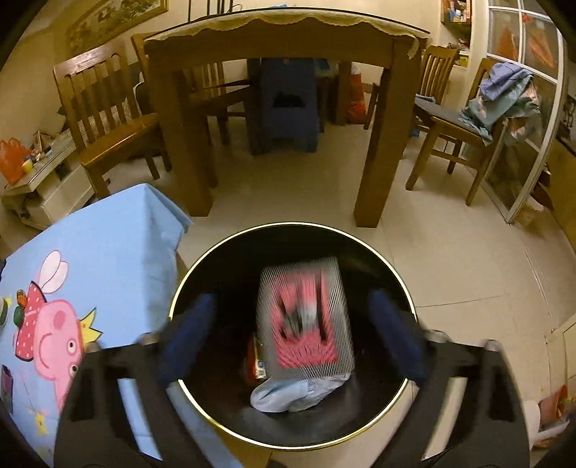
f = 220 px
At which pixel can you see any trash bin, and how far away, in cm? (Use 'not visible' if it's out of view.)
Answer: [230, 248], 25.0 centimetres
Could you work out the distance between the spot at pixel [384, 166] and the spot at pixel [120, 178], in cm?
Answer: 158.7 centimetres.
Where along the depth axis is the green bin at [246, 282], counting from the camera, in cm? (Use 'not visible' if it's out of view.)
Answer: not visible
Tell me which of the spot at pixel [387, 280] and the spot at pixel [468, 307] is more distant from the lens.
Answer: The spot at pixel [468, 307].
